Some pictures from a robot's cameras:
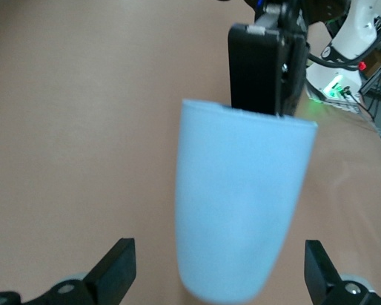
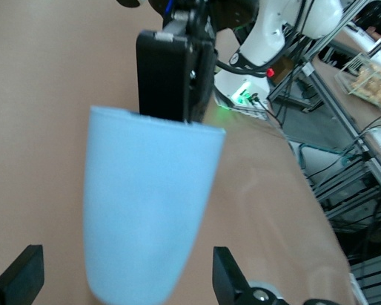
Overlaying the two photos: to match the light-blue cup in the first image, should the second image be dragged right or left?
Right.
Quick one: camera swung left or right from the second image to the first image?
Left.
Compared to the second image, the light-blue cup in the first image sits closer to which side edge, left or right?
Right.
